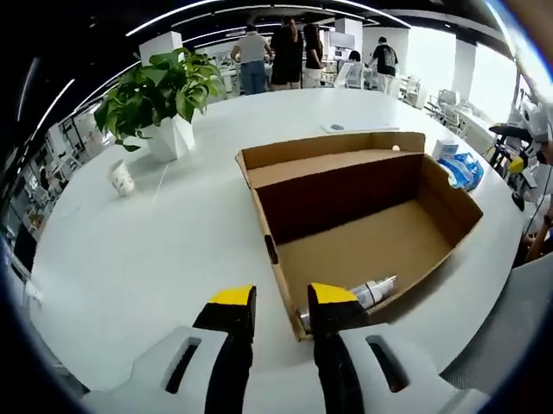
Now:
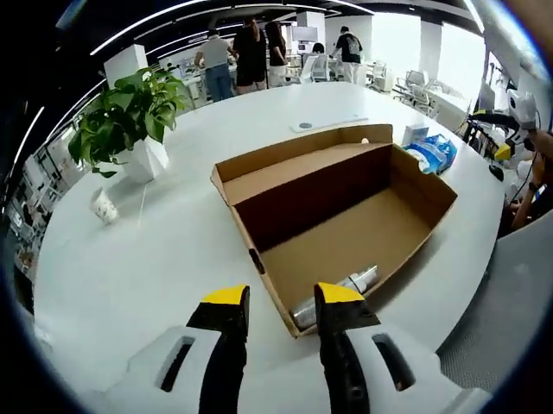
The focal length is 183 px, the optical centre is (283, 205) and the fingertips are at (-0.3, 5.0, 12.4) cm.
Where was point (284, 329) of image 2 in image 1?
[290, 330]
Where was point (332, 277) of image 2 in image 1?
[348, 282]
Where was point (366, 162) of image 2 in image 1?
[396, 168]
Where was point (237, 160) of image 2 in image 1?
[264, 149]
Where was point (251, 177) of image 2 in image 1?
[277, 167]
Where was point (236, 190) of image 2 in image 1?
[259, 176]
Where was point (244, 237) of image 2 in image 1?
[261, 222]
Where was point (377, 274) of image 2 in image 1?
[394, 285]
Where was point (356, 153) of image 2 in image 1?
[386, 156]
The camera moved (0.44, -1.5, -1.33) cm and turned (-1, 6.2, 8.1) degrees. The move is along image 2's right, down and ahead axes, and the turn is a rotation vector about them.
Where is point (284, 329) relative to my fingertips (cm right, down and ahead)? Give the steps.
In image 1: (290, 330)
Lens distortion: too large to triangulate
Depth by eye ≈ 18.5 cm
Right of the camera ≈ 0.2 cm
Down from the camera ≈ 15.2 cm
Offset = (right, down, depth) - fingertips = (0.2, 15.2, 18.5) - (-0.3, 5.0, 12.4) = (0.5, 10.2, 6.1) cm
Is that point where the fingertips would close? no
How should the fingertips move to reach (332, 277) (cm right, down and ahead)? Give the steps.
In image 1: (348, 282)
Lens distortion: too large to triangulate
Depth by eye ≈ 22.3 cm
Right of the camera ≈ 6.6 cm
Down from the camera ≈ 9.6 cm
Offset = (right, down, depth) - fingertips = (6.6, 9.6, 22.3) - (-0.3, 5.0, 12.4) = (6.9, 4.6, 9.9) cm
Is that point where the fingertips would close? no
